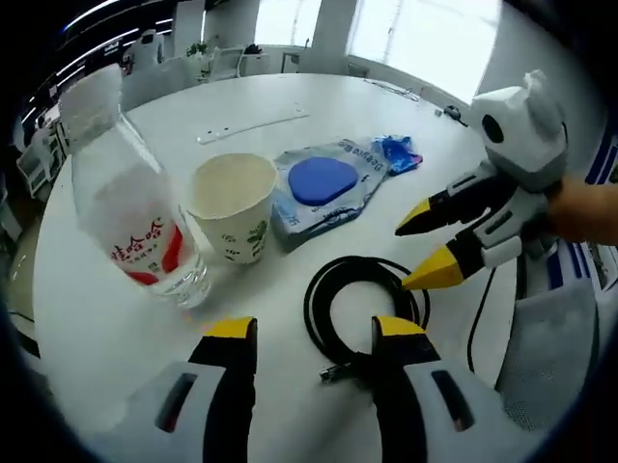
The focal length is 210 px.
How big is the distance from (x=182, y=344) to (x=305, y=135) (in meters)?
0.37

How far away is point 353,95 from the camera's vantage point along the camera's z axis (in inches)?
26.67

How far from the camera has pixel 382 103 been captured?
27.22 inches

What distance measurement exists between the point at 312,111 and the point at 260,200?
43.8 centimetres

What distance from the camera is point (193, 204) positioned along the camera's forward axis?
116 mm

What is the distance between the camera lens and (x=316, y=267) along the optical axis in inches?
7.43

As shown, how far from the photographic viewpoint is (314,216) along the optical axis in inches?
8.38

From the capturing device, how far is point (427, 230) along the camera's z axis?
0.18 metres

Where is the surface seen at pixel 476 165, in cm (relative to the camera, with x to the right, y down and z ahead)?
(56.1, -22.1, 51.3)

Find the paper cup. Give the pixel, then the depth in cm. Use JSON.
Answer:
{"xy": [232, 204], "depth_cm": 15.6}

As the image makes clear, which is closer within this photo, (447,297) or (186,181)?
(447,297)

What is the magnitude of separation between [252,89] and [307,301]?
2.329ft

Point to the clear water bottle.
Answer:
[130, 212]

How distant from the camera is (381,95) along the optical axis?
2.786ft

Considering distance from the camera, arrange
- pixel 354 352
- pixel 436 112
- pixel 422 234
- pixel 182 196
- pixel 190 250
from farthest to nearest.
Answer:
1. pixel 436 112
2. pixel 422 234
3. pixel 182 196
4. pixel 354 352
5. pixel 190 250

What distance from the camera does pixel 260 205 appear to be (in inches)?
4.95

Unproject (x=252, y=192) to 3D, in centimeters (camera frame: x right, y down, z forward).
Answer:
(-5.0, -2.9, 15.5)

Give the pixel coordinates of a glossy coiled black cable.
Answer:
[362, 313]

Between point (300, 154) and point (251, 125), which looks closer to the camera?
point (300, 154)

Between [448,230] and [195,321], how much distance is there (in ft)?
1.09
